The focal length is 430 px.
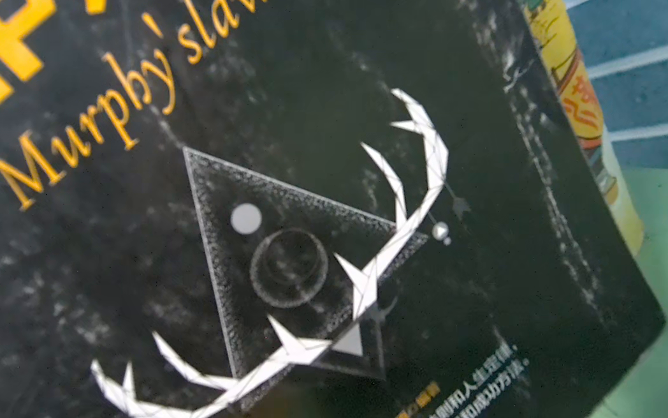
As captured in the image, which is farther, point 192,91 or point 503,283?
point 503,283

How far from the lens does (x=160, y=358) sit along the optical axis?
10.0 centimetres

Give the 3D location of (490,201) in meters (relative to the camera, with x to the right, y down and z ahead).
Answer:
(0.043, -0.002, 0.118)

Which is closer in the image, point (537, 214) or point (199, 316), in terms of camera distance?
point (199, 316)

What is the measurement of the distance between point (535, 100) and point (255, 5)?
7.9cm

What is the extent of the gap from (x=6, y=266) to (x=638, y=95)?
304 mm

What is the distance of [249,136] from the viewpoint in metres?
0.099

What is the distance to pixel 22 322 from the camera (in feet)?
0.308

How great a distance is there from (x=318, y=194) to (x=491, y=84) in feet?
0.180

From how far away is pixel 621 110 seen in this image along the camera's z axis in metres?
0.267

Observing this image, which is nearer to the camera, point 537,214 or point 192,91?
point 192,91

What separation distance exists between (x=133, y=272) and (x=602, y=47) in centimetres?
27.6

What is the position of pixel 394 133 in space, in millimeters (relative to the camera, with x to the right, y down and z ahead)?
(15, -18, 109)

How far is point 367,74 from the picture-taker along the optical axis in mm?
105

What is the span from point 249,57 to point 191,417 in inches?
3.12

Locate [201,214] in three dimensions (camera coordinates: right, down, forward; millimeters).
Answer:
(-30, 1, 99)

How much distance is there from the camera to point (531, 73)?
4.65 inches

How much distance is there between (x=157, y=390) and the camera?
0.100 m

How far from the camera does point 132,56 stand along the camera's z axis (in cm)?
9.0

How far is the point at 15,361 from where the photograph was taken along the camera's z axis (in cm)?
9.4

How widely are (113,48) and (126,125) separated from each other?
15 millimetres
